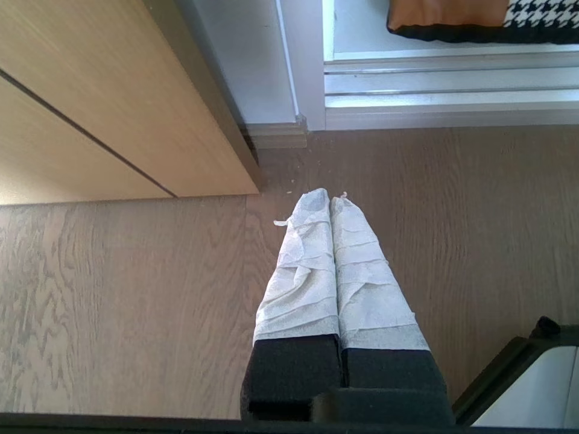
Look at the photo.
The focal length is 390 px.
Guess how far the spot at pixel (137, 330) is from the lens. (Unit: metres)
0.679
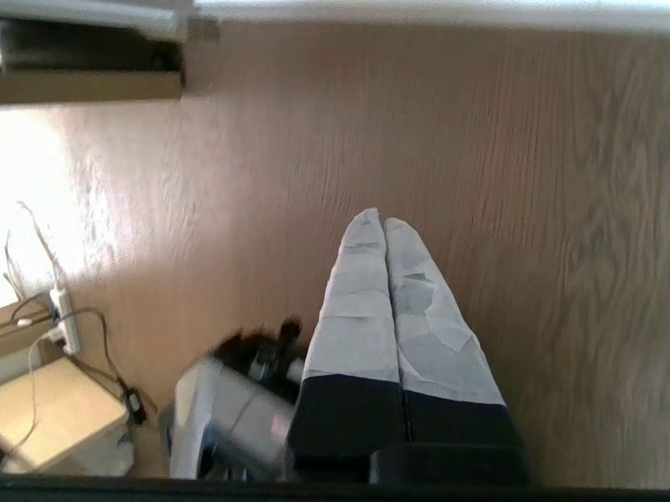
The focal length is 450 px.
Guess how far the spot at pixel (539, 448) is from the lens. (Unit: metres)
0.565
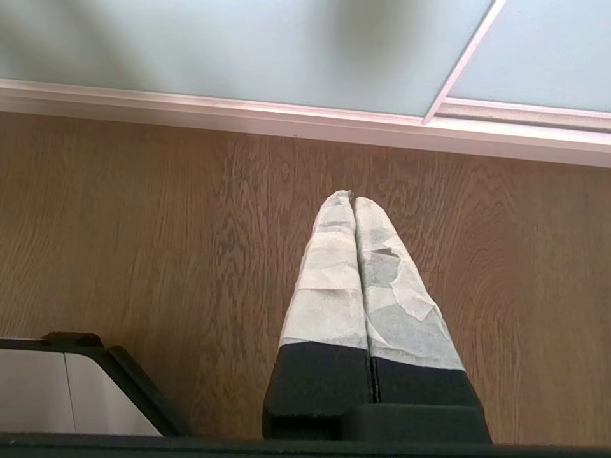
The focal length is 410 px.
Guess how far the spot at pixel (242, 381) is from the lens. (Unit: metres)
0.643
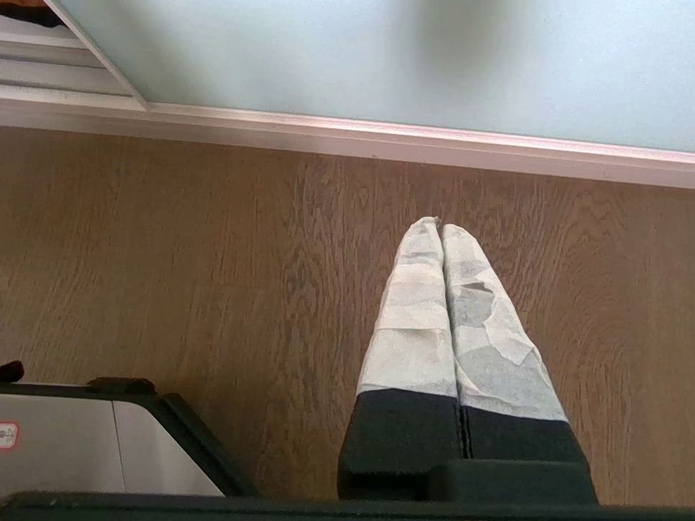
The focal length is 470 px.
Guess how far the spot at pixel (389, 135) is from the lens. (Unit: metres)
0.671
